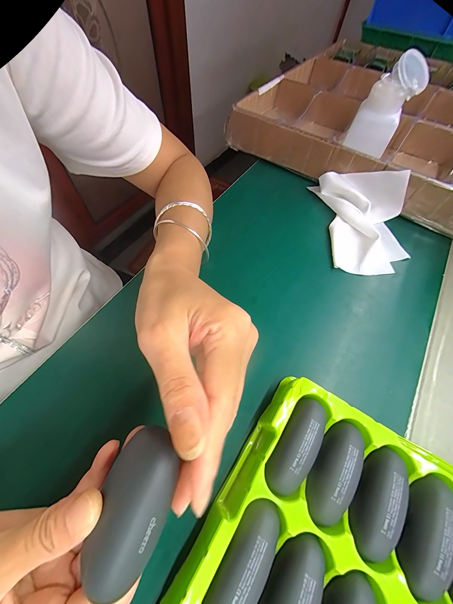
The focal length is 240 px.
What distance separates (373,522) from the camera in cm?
15.0

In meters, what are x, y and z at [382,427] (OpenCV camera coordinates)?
(0.114, 0.092, 0.176)

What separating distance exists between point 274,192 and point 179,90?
111.2cm

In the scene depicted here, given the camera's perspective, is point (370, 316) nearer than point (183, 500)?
No

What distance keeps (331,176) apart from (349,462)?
1.078 ft

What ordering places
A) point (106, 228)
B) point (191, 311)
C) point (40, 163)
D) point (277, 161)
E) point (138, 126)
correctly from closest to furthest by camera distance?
point (191, 311)
point (40, 163)
point (138, 126)
point (277, 161)
point (106, 228)

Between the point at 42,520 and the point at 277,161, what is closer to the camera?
the point at 42,520

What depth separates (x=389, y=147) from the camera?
1.273ft

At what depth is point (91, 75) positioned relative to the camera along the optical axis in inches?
7.69

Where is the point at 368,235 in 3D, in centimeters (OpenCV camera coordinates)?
(17.5, -8.2, 29.6)

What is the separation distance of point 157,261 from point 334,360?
0.184m

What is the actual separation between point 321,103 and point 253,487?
0.561 metres

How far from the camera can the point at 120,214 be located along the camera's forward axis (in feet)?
3.883

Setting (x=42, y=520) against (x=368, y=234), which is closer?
(x=42, y=520)

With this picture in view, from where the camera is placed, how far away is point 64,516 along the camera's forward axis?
0.113m

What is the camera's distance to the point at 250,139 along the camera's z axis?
379mm

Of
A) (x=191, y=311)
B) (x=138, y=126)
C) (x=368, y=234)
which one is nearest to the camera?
(x=191, y=311)

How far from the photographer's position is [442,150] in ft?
1.141

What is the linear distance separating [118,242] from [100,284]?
93.5cm

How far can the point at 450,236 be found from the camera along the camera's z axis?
30.4 centimetres

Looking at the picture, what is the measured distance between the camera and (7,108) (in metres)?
0.166

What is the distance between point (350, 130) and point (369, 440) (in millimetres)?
374

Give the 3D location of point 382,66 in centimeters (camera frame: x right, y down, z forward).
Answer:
(32.0, -48.2, 49.1)
